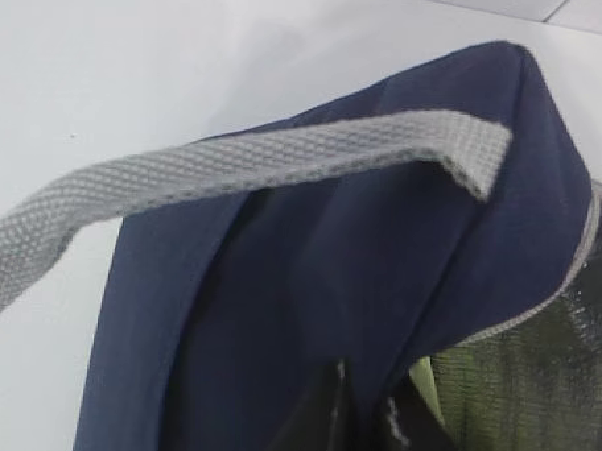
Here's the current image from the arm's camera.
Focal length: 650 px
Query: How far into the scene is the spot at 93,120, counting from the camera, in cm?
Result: 36.6
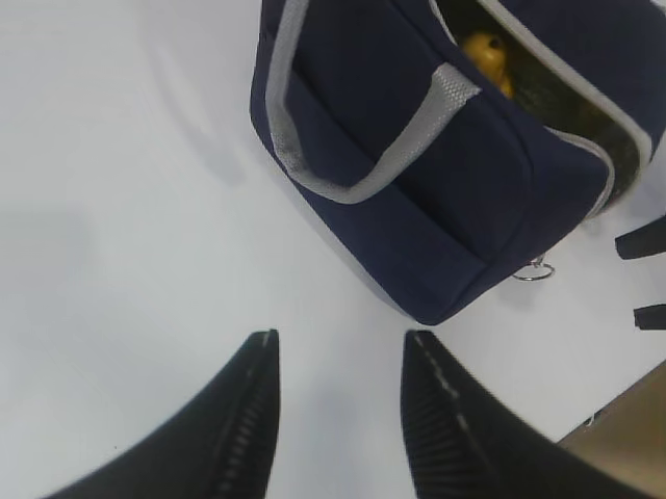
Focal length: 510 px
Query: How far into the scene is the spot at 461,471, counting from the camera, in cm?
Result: 7.5
